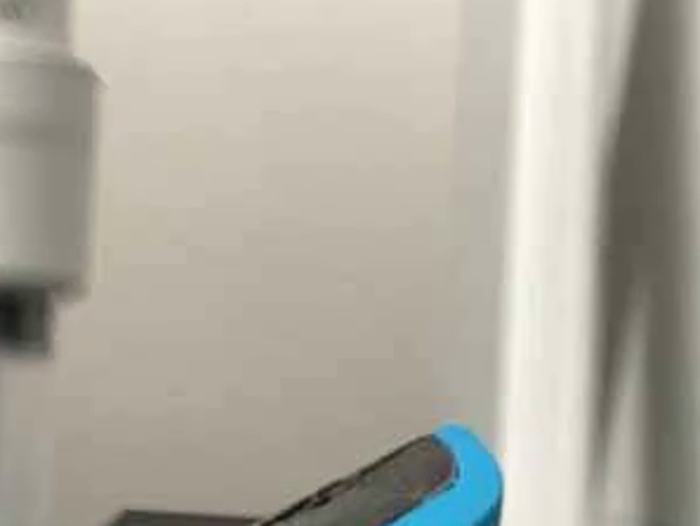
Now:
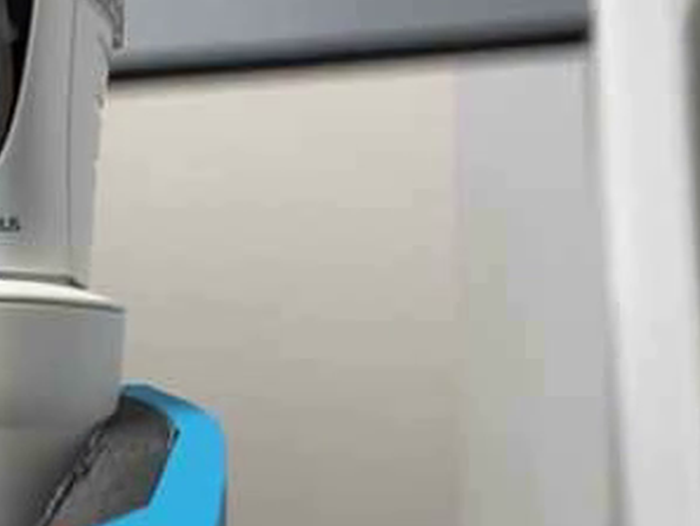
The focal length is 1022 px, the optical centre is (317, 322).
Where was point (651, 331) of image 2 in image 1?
[543, 176]
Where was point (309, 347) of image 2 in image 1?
[321, 272]
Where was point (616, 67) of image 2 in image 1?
out of view
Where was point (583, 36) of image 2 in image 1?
out of view
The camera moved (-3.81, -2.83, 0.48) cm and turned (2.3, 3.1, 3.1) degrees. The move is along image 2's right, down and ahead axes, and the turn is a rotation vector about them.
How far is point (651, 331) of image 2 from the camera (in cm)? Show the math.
Match in image 1: (543, 176)
Lens distortion: small
Without the rotation = (543, 176) rotated by (-2.3, -3.1, -3.1) degrees = (478, 209)
Shift in x = 478 - 651 = -173 px
Pixels from centre = 478 - 317 = 161 px
Depth = (focal length · move right - pixels from centre · move ahead) / shift = (1022 · (-3.81) - 161 · 0.48) / (-173) = (-3893.82 - 77.28) / (-173) = -3971.1 / (-173) = 23.0 cm
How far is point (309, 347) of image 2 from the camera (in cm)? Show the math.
Match in image 1: (321, 272)
Lens distortion: small
Without the rotation = (321, 272) rotated by (-2.3, -3.1, -3.1) degrees = (264, 314)
Shift in x = 264 - 309 = -45 px
Pixels from centre = 264 - 317 = -53 px
Depth = (focal length · move right - pixels from centre · move ahead) / shift = (1022 · (-3.81) - (-53) · 0.48) / (-45) = (-3893.82 - (-25.44)) / (-45) = -3868.38 / (-45) = 86.0 cm
